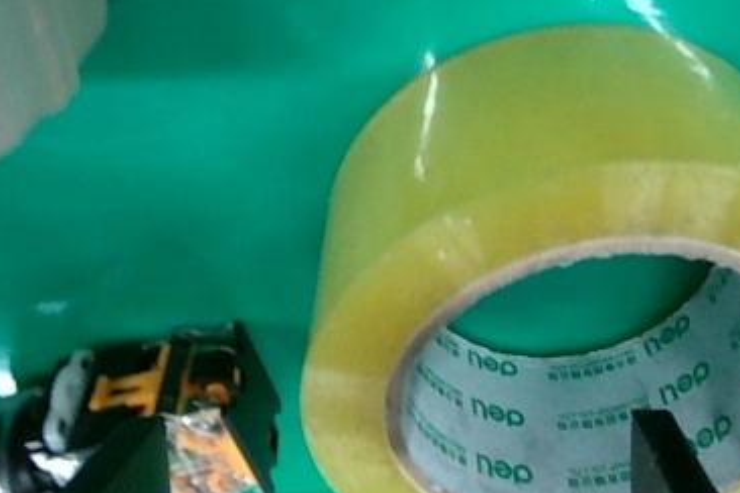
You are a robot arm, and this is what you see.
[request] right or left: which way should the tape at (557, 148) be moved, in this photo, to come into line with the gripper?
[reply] Left.
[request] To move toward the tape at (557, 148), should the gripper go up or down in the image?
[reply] Up.
